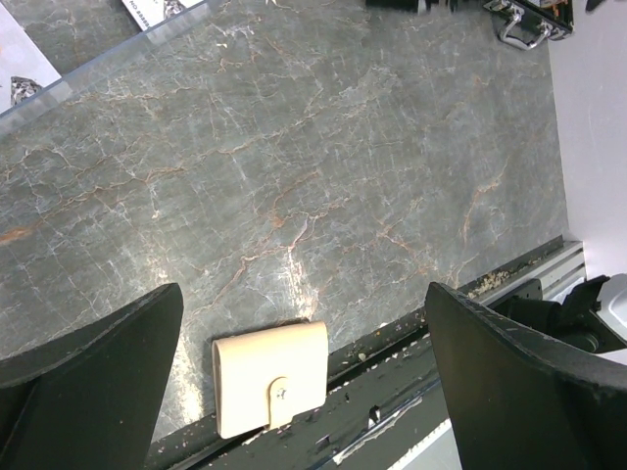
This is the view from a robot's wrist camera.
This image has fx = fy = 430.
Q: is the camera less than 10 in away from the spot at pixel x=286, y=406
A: No
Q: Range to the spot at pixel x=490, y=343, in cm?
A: About 9.7 cm
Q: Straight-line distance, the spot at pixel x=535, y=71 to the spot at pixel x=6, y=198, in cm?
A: About 75.6 cm
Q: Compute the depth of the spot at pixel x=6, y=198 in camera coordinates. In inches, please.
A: About 9.9 in
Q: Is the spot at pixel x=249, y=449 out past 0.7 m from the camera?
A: No
